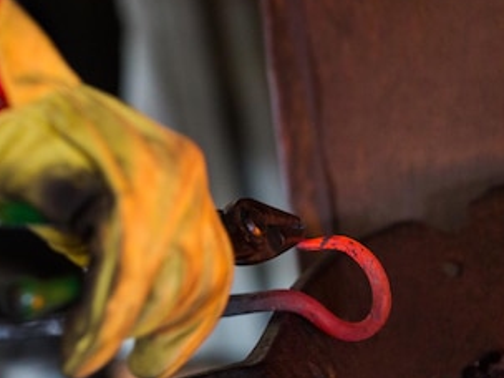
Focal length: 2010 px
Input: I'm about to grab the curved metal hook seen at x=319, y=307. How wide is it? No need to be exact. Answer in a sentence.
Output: The real-world width of the curved metal hook seen at x=319, y=307 is close to 54 mm.
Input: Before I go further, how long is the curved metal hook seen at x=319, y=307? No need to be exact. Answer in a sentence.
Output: The longest side of the curved metal hook seen at x=319, y=307 is approximately 90 mm.
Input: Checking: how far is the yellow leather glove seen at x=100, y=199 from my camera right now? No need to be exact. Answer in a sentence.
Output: The distance between the lens and the yellow leather glove seen at x=100, y=199 is 1049 mm.
